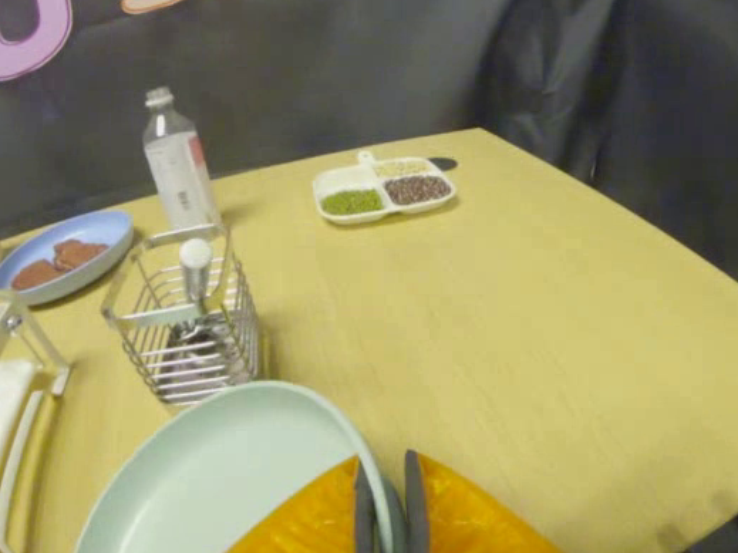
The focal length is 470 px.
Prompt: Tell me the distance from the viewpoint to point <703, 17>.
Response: 587 millimetres

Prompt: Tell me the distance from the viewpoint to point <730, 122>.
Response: 642 millimetres

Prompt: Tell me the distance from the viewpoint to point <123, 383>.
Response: 333 millimetres

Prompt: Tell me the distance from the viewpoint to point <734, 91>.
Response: 607 millimetres

